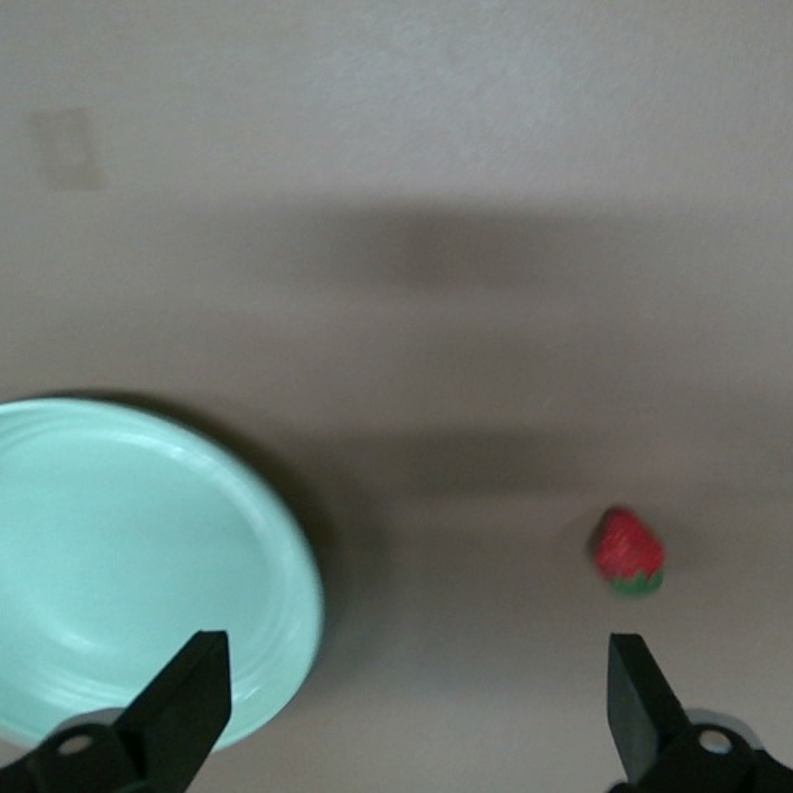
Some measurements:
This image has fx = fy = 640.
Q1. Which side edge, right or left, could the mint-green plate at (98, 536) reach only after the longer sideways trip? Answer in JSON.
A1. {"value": "right"}

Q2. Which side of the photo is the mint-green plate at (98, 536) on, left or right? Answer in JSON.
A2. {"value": "left"}

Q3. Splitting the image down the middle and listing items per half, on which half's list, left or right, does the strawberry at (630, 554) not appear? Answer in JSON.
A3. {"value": "left"}

